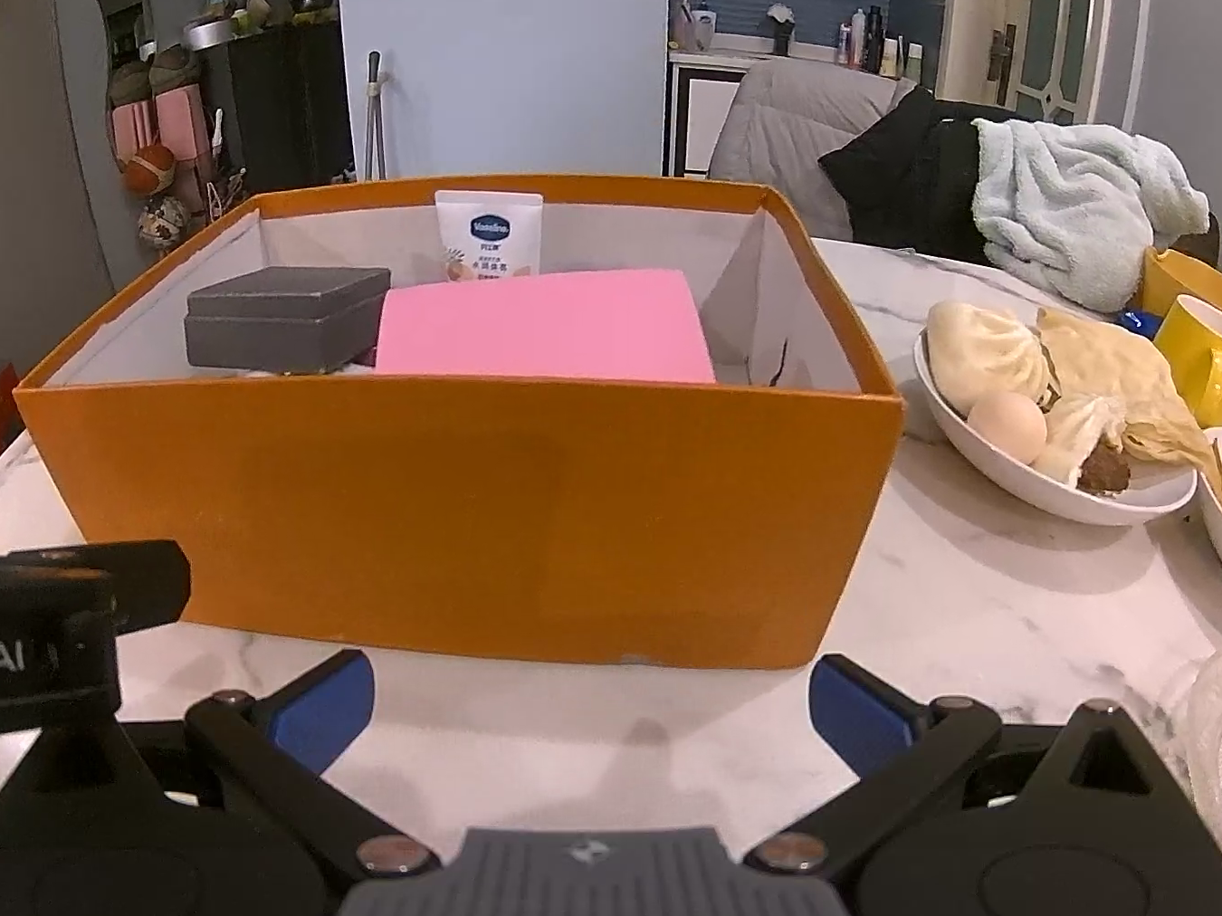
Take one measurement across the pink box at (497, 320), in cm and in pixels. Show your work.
Actual size: about 10.3 cm
Edge pixels: (382, 317), (702, 327)
Apparent size = sqrt((702 - 382)^2 + (327 - 317)^2) = 320 px
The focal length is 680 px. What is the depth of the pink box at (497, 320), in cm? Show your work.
Distance = focal length * actual size / apparent size = 680 * 10.3 / 320 = 21.9 cm
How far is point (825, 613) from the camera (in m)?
0.21
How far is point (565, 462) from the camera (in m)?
0.18
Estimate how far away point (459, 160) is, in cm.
142.8
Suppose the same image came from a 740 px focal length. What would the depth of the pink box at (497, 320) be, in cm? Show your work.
Distance = focal length * actual size / apparent size = 740 * 10.3 / 320 = 23.8 cm
